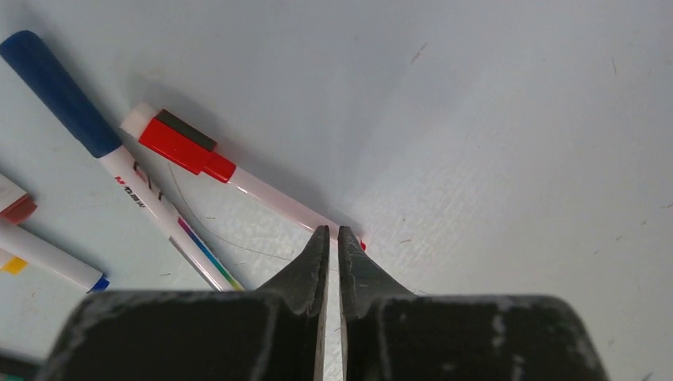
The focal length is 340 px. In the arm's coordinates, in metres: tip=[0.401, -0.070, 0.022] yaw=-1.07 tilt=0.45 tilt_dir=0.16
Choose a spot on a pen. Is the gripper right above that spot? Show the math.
Pen: at (26, 53)
Where the gripper would land: (329, 216)
Error right in the image ≈ -0.095 m
Error up in the image ≈ 0.074 m
Image right, in the arm's axes = (cos(yaw), sin(yaw)) = (cos(-1.07), sin(-1.07)) = (0.480, -0.877)
Image up, in the arm's axes = (-sin(yaw), cos(yaw)) = (0.877, 0.480)
Move = error right × image right + error up × image up = -0.095 × (0.480, -0.877) + 0.074 × (0.877, 0.480) = (0.019, 0.119) m
Target = tip + move = (0.401, -0.070) + (0.019, 0.119) = (0.420, 0.049) m
Length of the move = √(0.019² + 0.119²) = 0.121 m
Lined up (within 0.02 m)? 0.121 ≥ 0.02, so no
